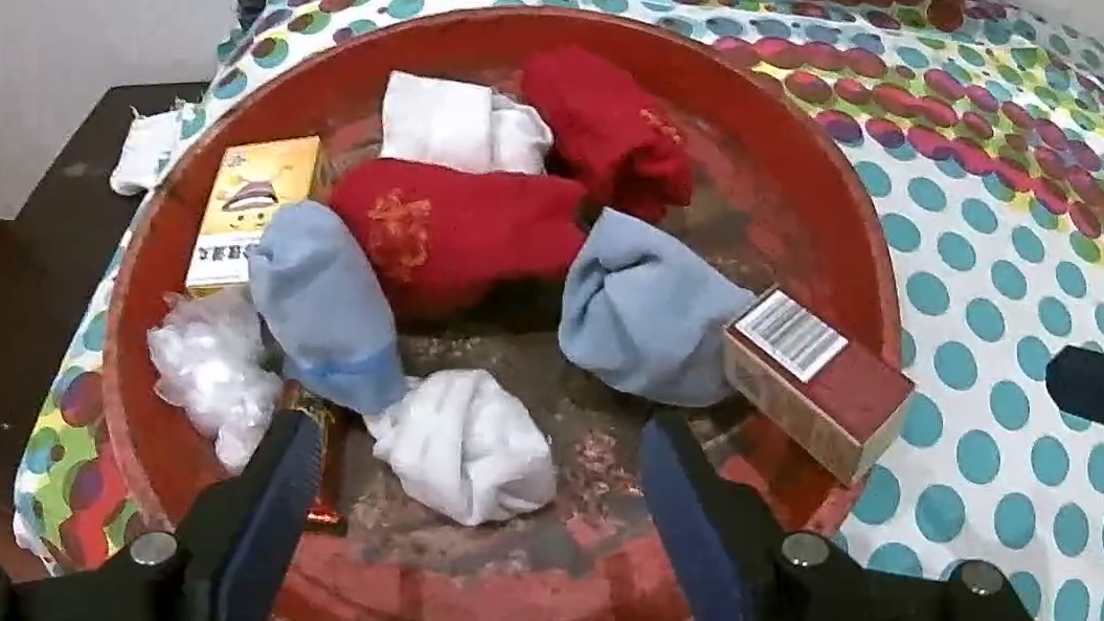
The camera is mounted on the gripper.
Checking: how far is the light blue cloth near (644, 311) from the polka-dot cloth near (1021, 160)? I need it in cm.
Answer:
30.0
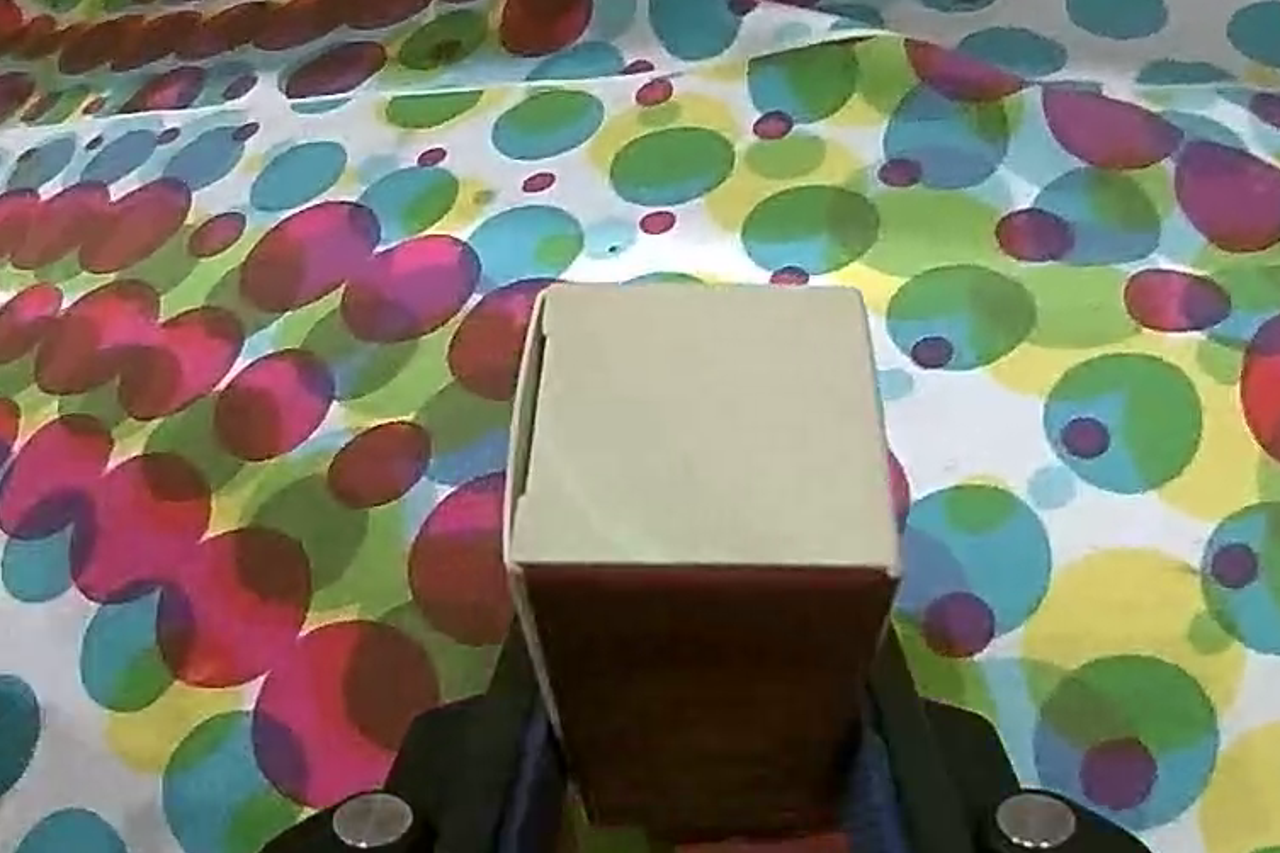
Checking: how far is the small box near (704, 517) from the polka-dot cloth near (148, 240)? I need it in cm.
Answer:
20.0
